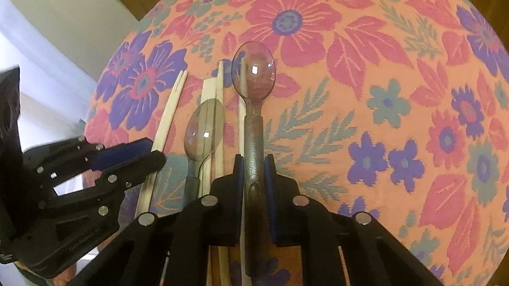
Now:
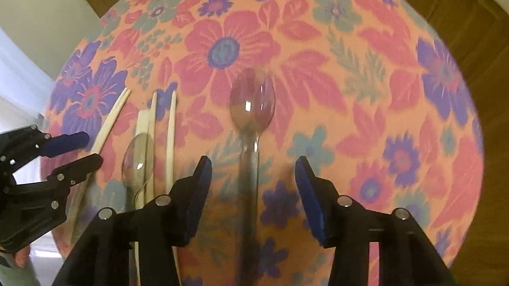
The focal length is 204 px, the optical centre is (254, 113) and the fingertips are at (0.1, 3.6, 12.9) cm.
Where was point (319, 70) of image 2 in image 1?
[380, 32]
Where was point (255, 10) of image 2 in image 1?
out of view
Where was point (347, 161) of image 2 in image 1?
[423, 110]
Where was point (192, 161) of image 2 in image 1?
[270, 120]
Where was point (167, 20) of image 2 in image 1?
[222, 3]
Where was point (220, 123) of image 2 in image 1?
[296, 81]
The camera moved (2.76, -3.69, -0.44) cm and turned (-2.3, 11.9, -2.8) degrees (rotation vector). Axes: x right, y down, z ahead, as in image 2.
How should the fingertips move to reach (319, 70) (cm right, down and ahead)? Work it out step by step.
In image 1: (380, 32)
Lens distortion: too large to triangulate
Depth ≈ 16.8 cm
Right of the camera ≈ 5.6 cm
Down from the camera ≈ -3.7 cm
From the fingertips = (right, down, depth) − fingertips = (5.6, -3.7, 16.8) − (0.1, 3.6, 12.9) = (5.5, -7.3, 3.9) cm
If I closed now, would that point be between the fingertips? no
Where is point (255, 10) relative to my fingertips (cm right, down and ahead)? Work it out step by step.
In image 1: out of view, so can't triangulate
Depth ≈ 20.5 cm
Right of the camera ≈ 0.0 cm
Down from the camera ≈ -11.5 cm
From the fingertips = (right, down, depth) − fingertips = (0.0, -11.5, 20.5) − (0.1, 3.6, 12.9) = (-0.1, -15.1, 7.6) cm
If I closed now, would that point be between the fingertips? no
